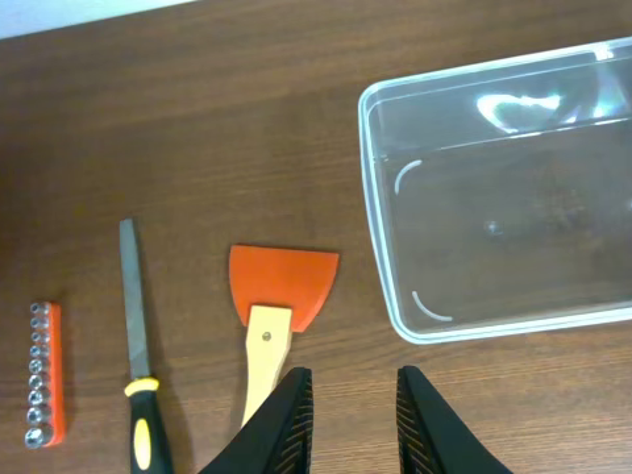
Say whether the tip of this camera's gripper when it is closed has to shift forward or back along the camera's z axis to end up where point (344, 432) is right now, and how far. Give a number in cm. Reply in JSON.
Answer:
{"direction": "forward", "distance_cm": 23.9}

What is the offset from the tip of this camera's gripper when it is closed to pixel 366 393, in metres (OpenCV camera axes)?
(0.032, 0.091, 0.244)

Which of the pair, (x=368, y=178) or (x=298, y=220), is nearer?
(x=368, y=178)

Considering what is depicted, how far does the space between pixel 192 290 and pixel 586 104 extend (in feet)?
1.252

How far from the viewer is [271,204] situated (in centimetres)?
40.6

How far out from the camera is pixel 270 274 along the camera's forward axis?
0.379 metres

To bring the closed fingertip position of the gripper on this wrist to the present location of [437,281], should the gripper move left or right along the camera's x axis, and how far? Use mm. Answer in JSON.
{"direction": "right", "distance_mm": 94}

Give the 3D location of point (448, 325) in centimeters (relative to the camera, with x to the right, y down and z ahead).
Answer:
(10.8, 7.3, 34.0)

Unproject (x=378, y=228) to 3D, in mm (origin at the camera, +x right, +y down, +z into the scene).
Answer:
(42, -6, 285)

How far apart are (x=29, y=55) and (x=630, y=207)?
2.145 feet

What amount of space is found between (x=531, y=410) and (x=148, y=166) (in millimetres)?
412

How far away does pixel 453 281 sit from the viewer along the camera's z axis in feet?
1.148

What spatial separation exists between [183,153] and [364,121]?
0.730 ft

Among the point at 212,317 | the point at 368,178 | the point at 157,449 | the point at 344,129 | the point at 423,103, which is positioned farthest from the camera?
the point at 344,129

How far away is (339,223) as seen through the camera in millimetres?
387

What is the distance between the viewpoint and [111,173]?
0.454 m

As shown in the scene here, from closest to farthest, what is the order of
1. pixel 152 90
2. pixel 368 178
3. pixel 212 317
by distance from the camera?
pixel 368 178 → pixel 212 317 → pixel 152 90

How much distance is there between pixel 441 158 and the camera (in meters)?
0.384

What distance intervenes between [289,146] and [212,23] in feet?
0.617

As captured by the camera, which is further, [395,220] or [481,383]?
[395,220]

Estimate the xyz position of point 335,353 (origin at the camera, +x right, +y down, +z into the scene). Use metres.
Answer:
(0.016, 0.096, 0.353)

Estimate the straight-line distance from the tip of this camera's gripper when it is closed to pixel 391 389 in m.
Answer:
0.262

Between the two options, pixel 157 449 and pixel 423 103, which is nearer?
pixel 423 103

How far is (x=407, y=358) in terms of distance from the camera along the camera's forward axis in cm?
34.0

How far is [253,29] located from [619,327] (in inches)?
18.00

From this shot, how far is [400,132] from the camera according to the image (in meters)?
0.355

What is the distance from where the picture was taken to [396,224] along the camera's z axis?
0.374 metres
